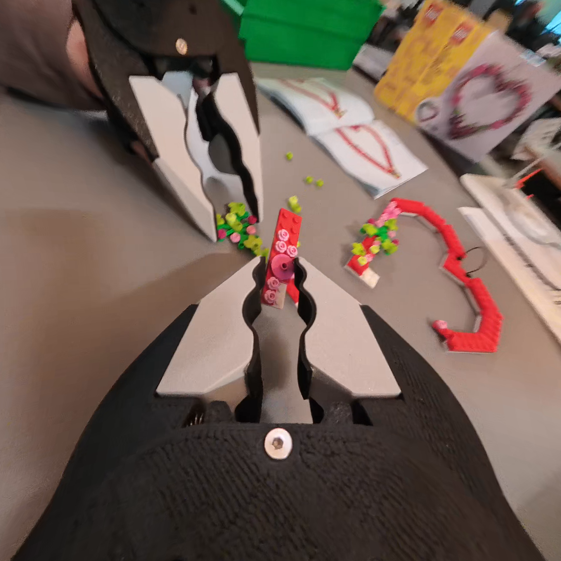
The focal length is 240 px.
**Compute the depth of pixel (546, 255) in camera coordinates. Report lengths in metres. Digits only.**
0.357

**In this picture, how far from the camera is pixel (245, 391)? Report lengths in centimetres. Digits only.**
7.3

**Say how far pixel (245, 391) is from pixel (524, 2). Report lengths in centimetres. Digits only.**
639.3

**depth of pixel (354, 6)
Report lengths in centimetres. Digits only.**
38.4

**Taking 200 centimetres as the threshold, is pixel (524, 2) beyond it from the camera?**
yes

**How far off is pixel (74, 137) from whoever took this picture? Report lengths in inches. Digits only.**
7.5

